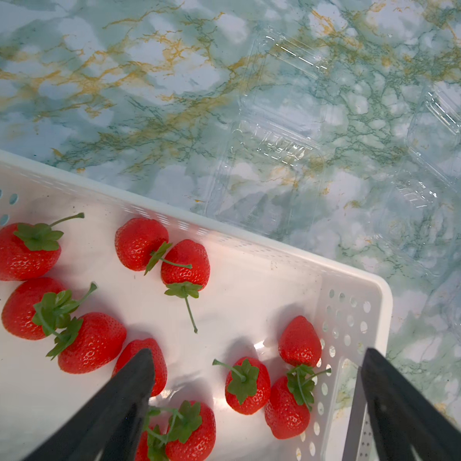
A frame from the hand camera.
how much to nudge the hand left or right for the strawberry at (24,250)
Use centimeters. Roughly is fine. left by 16
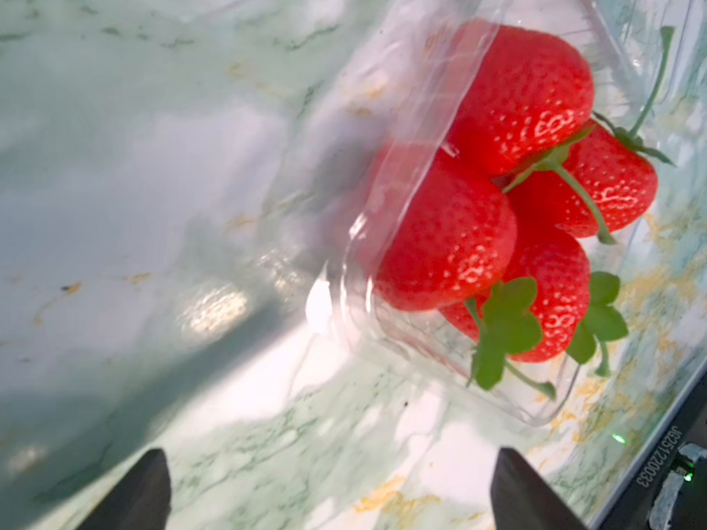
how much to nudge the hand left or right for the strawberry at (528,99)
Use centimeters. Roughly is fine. right by 5
